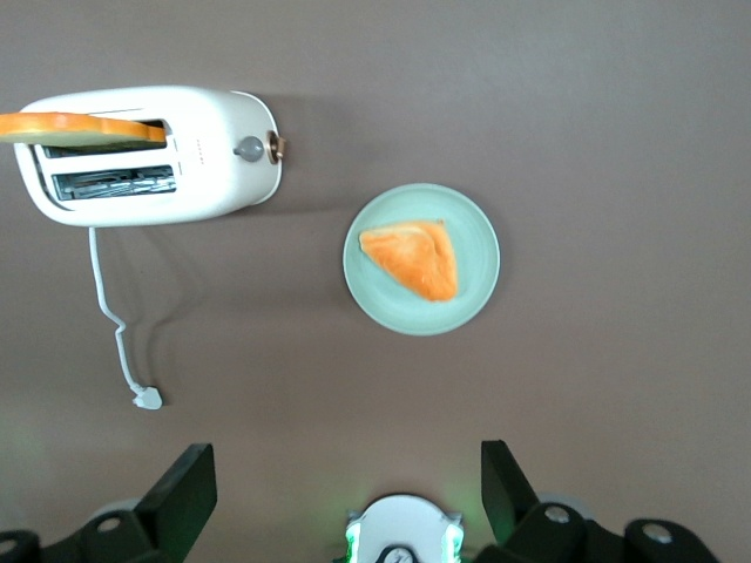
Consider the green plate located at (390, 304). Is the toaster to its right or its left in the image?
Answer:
Left.
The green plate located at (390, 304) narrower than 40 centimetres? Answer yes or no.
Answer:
Yes.
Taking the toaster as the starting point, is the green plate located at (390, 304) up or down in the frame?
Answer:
Down.
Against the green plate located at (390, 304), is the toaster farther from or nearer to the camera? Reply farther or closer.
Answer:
Closer.
